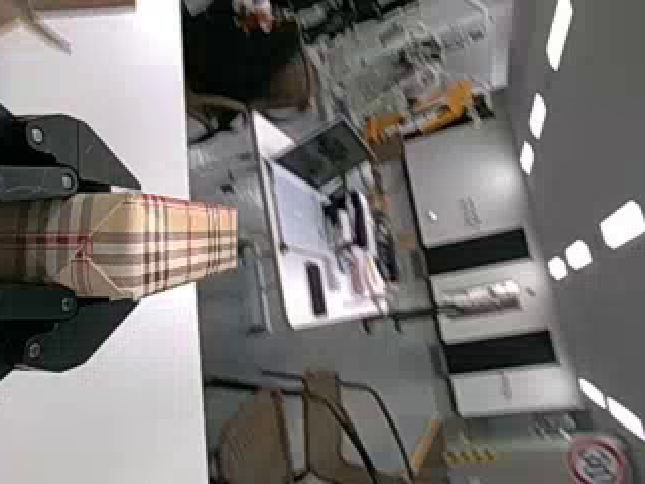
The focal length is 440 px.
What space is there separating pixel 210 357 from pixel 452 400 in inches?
366.78

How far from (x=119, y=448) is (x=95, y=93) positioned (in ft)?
1.287

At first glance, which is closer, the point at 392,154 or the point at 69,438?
the point at 69,438

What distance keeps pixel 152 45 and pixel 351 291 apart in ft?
3.878

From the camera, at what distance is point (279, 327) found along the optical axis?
2.781 meters

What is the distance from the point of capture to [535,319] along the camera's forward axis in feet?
31.762

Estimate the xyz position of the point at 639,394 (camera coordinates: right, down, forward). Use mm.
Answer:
(3855, 1851, 5325)

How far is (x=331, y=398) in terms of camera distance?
1912 millimetres

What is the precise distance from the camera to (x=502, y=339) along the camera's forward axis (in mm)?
9886

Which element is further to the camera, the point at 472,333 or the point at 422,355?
the point at 472,333

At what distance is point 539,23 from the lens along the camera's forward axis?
591.5cm

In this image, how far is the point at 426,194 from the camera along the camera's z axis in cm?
1091.6

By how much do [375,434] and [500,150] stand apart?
26.596 feet

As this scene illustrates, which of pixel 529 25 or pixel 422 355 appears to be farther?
pixel 422 355

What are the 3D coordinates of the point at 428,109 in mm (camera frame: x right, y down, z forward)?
(1530, -1914, 6338)

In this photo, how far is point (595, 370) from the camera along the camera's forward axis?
24.301 ft

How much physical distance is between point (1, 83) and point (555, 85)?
6.816 meters

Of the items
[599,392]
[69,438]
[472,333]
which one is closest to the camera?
[69,438]

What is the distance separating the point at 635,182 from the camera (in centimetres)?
409.7

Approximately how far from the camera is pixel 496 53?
7.349m

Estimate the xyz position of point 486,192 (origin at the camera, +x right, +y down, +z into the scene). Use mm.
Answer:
(3883, -1170, 10379)

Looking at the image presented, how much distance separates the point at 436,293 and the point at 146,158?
413.80 inches

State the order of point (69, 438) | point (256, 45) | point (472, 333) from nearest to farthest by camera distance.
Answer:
1. point (69, 438)
2. point (256, 45)
3. point (472, 333)
